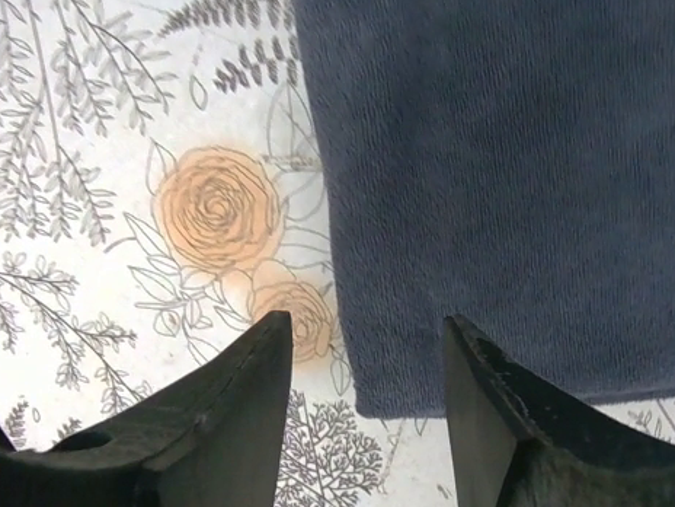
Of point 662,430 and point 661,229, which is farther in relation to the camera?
point 662,430

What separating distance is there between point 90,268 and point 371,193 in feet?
0.32

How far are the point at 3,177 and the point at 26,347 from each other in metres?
0.06

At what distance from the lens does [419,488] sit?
203 millimetres

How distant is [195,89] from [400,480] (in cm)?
13.8

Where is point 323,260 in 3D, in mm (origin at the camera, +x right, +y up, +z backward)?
(-4, -2, -194)

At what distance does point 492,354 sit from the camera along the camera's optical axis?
0.11 metres

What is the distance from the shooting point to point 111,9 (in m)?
0.19

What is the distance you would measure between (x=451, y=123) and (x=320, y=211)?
4.8cm

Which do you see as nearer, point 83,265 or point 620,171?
point 620,171

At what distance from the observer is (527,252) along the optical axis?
17.3cm

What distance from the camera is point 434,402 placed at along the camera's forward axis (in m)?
0.19

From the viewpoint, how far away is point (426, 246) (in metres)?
0.18

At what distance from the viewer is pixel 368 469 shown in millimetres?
205

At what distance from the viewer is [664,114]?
0.518 ft

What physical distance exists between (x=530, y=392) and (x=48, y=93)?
0.573ft

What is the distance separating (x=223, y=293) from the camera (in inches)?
7.97

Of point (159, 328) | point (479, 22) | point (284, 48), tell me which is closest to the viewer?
point (479, 22)

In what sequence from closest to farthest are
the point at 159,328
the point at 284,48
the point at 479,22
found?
the point at 479,22, the point at 284,48, the point at 159,328

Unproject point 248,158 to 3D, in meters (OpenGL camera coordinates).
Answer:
(-0.027, 0.029, -0.192)

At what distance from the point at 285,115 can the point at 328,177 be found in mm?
23

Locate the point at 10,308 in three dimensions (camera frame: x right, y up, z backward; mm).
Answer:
(-110, -18, -218)
